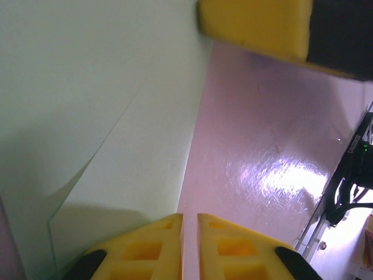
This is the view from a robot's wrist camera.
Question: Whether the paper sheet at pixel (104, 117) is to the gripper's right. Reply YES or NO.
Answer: NO

